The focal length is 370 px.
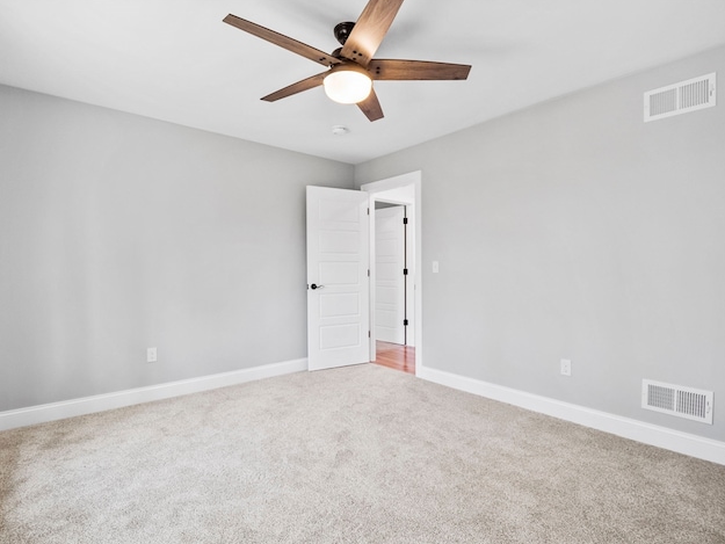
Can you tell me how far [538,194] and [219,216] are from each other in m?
2.98

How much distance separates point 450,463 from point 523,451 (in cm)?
52

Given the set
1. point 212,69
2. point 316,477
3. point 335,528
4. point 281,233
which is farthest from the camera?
point 281,233

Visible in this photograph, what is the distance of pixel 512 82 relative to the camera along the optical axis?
8.94 ft

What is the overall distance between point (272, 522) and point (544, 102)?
3.43 meters

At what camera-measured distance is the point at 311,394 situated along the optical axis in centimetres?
350

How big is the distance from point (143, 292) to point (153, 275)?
0.57 feet

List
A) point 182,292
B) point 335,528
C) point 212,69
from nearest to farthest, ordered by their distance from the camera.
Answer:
point 335,528 < point 212,69 < point 182,292

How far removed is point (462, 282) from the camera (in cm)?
368

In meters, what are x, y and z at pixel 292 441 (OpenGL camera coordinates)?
(-0.48, -1.16, -2.57)

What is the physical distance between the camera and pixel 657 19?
2.01 m

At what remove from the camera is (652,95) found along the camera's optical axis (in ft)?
8.19

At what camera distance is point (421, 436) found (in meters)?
2.62

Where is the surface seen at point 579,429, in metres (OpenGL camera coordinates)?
(1.58, -1.15, -2.73)

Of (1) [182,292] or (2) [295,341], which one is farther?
(2) [295,341]

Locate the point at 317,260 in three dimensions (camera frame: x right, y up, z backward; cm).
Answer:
(-53, 13, -434)

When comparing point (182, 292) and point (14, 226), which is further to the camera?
point (182, 292)

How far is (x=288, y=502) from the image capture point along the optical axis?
1.89 meters

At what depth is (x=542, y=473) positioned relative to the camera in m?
2.13

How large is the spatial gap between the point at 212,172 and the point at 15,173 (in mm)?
1466

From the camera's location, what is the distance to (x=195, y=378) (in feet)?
11.9

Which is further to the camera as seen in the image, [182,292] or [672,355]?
[182,292]

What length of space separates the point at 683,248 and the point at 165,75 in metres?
3.63
